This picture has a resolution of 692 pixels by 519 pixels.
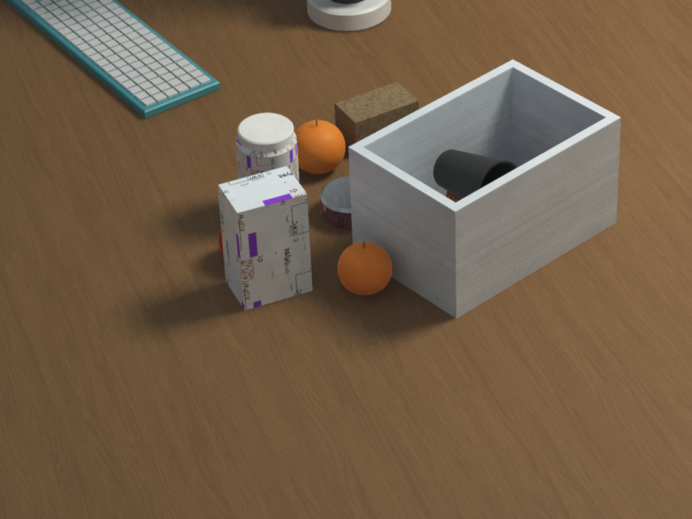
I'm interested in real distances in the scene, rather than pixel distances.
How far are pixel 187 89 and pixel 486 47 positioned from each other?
0.461 meters

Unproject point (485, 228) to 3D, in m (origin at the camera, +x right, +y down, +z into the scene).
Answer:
(0.177, -0.040, 2.965)

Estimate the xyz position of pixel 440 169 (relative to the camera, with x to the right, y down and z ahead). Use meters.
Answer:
(0.125, -0.120, 3.090)

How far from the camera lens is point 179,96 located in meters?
3.425

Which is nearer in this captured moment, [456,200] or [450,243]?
[450,243]

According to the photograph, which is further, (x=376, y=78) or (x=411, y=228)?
(x=376, y=78)

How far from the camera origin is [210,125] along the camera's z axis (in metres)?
3.387

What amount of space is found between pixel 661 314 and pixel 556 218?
0.190 m

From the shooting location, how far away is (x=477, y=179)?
302.2 cm

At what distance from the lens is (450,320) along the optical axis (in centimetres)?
300.6

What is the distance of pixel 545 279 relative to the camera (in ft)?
10.064

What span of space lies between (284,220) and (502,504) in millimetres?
495

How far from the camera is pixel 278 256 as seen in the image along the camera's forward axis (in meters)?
3.009

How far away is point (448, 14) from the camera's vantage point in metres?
3.609

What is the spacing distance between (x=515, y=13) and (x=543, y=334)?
2.582ft

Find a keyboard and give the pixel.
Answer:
(121, 52)

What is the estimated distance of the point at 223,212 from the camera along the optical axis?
3.001 m

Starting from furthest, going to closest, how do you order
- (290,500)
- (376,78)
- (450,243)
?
1. (376,78)
2. (450,243)
3. (290,500)
